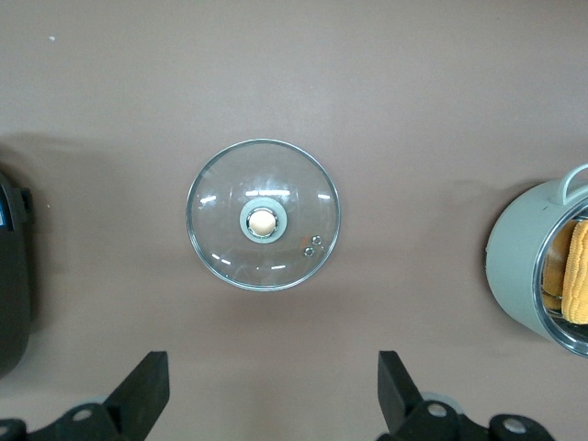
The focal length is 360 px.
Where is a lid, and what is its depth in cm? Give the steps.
Location: (264, 215)
Edge pixels: (209, 161), (317, 269)
Apparent size = √((317 - 209)² + (269 - 161)²) = 153 px
Physical size ≈ 23.8 cm
Distance = focal length · physical size / apparent size = 360 · 23.8 / 153 = 56.0 cm
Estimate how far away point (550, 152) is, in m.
0.563
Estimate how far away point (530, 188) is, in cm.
57.1
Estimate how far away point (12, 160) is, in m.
0.537
